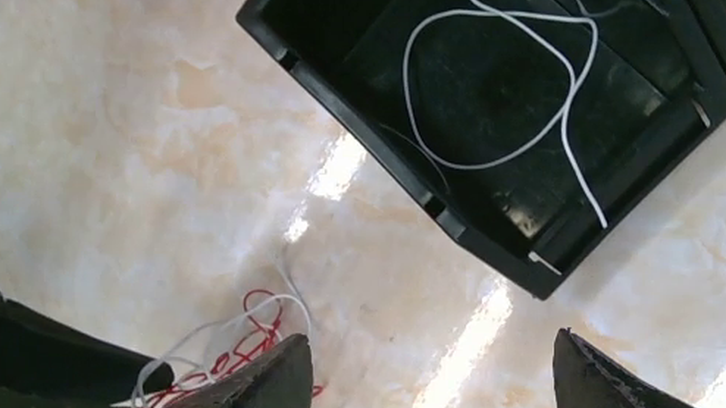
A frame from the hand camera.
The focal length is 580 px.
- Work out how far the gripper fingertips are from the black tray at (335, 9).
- 7.8 inches.
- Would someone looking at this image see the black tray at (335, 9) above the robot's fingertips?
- Yes.
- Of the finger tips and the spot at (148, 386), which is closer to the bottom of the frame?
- The spot at (148, 386).
